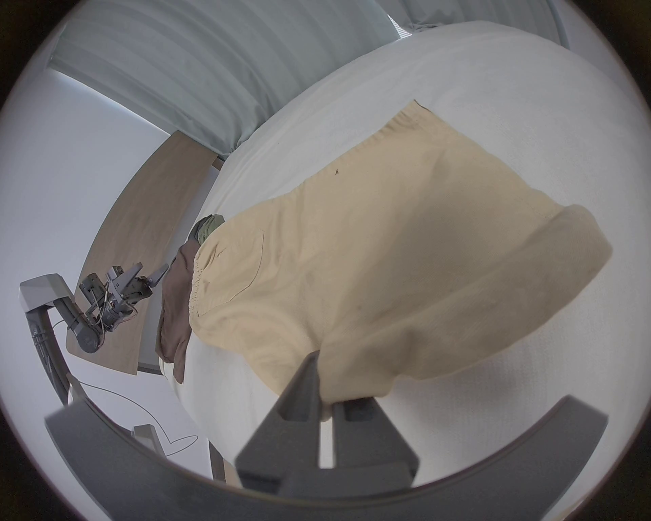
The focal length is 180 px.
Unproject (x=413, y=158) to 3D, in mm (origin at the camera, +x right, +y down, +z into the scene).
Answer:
(83, -97, 141)

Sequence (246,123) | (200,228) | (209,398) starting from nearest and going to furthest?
(209,398), (200,228), (246,123)

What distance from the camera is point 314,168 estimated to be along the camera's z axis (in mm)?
266

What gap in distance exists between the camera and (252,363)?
0.15 metres

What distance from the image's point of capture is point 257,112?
875 mm

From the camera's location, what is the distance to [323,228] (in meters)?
0.18

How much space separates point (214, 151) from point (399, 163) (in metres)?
1.49

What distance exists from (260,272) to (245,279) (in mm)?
28

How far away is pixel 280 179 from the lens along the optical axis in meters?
0.33

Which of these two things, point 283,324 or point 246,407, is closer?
point 283,324

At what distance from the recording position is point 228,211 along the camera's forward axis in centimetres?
48.8

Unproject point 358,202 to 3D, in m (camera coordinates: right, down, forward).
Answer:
(0.032, -0.056, 0.162)

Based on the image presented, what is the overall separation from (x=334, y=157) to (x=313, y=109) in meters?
0.37

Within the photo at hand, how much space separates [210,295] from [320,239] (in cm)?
20.1

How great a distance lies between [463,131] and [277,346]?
11.08 inches

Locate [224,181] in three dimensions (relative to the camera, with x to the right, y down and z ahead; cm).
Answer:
(-49.0, -38.6, 74.3)

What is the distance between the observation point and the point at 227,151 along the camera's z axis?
1.10 m

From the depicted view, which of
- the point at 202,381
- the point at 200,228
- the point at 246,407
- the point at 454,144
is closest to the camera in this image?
the point at 454,144

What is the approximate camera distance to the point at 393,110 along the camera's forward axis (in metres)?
0.21

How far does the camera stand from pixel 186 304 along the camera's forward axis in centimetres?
38.3

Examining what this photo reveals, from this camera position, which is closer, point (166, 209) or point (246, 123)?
point (166, 209)

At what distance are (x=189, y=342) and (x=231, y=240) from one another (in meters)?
0.32

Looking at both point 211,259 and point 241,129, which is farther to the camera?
point 241,129
